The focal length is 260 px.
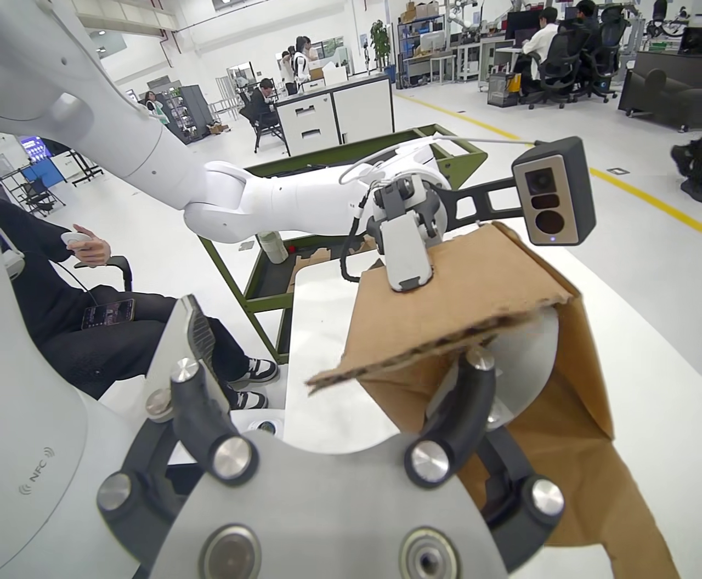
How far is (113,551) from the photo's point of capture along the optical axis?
0.789 feet

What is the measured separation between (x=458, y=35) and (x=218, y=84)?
15.106 feet

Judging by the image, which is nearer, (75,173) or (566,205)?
(566,205)

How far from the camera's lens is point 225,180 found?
0.39 m

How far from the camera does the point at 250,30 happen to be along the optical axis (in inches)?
187.26

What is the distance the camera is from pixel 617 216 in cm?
150.2

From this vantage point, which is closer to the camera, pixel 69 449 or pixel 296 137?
pixel 69 449

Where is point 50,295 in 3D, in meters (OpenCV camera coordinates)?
(-0.798, 0.032, 0.706)

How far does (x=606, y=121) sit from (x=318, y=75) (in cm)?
325.2

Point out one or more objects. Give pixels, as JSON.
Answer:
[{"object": "carton", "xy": [483, 274]}]

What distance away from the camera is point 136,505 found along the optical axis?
2.30 inches

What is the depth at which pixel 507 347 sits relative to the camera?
0.09 m

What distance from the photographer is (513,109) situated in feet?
10.89

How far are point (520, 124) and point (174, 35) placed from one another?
616.0cm

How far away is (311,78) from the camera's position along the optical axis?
3.00 m

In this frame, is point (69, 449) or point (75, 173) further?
point (75, 173)

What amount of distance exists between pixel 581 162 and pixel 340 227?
0.25 meters

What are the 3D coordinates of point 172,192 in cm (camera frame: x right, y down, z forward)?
(-22.4, -12.5, 35.8)
